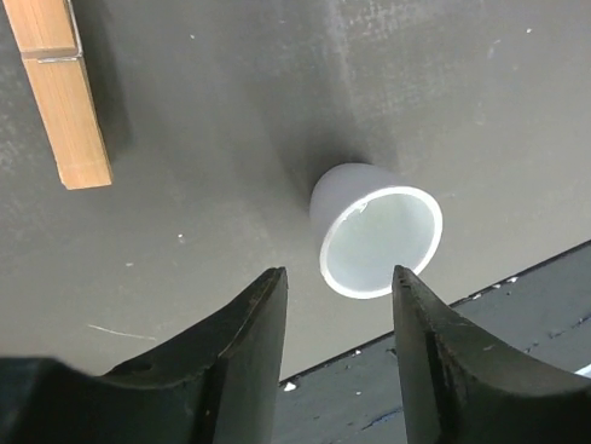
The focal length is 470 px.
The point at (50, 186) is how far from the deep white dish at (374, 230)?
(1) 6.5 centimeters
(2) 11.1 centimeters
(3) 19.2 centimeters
(2)
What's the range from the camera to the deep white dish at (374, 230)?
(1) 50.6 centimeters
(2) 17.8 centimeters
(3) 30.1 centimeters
(2)
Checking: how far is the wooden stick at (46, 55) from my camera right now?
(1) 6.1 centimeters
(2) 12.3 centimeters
(2)
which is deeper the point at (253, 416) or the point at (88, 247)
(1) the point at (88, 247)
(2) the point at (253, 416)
(1)
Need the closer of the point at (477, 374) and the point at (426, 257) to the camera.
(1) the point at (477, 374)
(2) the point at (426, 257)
(1)
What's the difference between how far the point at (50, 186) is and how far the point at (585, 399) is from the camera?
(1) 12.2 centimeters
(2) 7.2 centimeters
(1)
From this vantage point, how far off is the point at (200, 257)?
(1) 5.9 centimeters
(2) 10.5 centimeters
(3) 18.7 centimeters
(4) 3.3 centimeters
(3)
